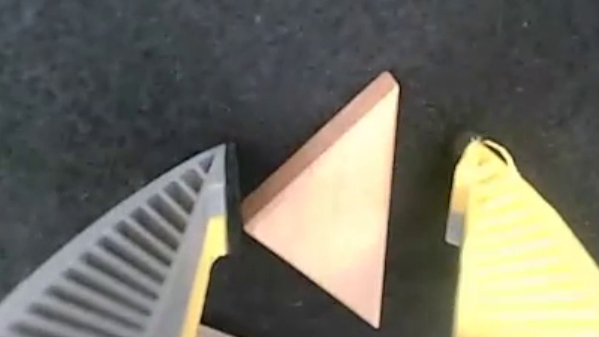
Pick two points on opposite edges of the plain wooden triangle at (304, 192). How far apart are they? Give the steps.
True size ≈ 2.6 cm
Endpoints: (256, 189), (389, 200)
Size in pixels = √((389 - 256)² + (200 - 189)²) = 133 px
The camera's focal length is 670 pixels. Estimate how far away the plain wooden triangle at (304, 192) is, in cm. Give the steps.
Depth = focal length × true size / size in pixels = 670 × 2.6 / 133 = 13.1 cm
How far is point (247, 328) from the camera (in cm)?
13.9
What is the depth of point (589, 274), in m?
0.09
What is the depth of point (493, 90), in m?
0.13
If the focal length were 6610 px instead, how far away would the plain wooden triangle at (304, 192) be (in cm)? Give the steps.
Depth = focal length × true size / size in pixels = 6610 × 2.6 / 133 = 129.2 cm
